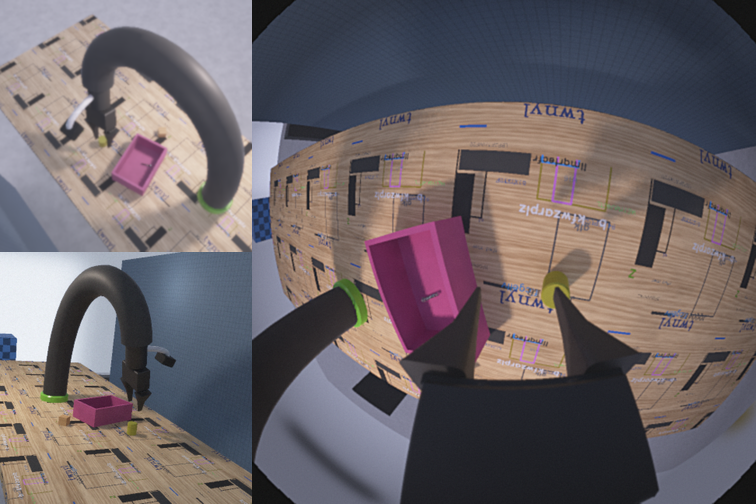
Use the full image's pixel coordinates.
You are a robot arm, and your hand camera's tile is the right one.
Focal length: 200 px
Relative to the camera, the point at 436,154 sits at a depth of 0.190 metres.
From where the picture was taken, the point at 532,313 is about 0.208 metres away.
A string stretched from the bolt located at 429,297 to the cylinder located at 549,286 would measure 0.143 metres.
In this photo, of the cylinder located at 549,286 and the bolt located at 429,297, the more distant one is the bolt.
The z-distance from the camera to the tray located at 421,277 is 0.228 metres.
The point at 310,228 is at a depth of 0.288 metres.
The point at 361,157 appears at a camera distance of 0.214 metres.
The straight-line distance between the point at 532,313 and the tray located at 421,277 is 0.134 metres.
